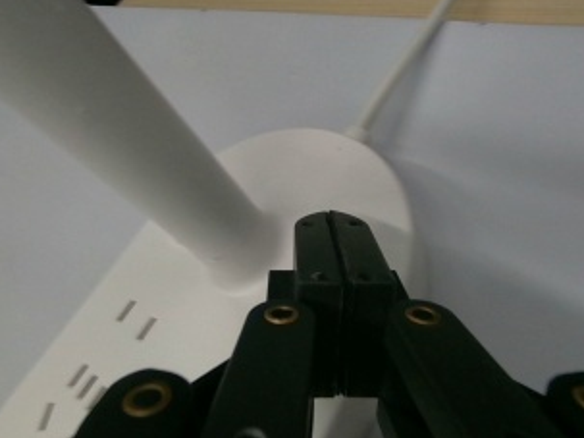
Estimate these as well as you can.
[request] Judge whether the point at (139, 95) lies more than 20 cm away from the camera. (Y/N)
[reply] N
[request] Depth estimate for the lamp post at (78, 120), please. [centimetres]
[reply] It's 7.3 cm away.
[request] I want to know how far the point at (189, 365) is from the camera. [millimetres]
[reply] The point at (189, 365) sits about 117 mm away.
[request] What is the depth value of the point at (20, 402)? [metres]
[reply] I'd estimate 0.137 m.
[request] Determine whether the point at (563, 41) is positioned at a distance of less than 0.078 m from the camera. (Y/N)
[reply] N
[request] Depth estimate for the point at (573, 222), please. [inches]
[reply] 4.9 in, roughly.
